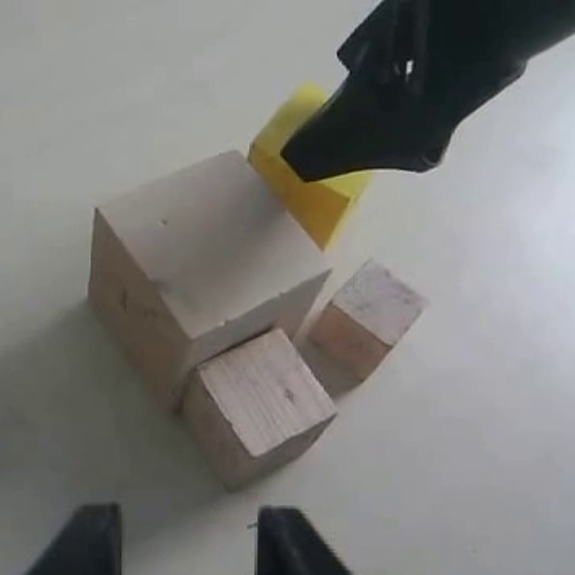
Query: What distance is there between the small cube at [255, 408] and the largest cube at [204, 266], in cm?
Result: About 6.8 centimeters
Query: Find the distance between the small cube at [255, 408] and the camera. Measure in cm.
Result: About 36.0 centimeters
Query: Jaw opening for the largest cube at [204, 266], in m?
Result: About 0.108 meters
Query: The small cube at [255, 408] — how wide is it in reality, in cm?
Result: About 6.5 centimeters
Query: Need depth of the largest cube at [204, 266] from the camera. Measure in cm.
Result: About 35.4 centimeters
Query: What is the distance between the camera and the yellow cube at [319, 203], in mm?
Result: About 422 millimeters
